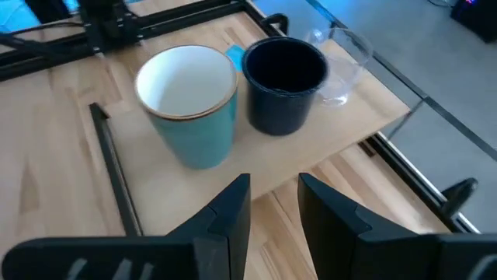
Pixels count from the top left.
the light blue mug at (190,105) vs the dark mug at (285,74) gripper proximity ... The light blue mug
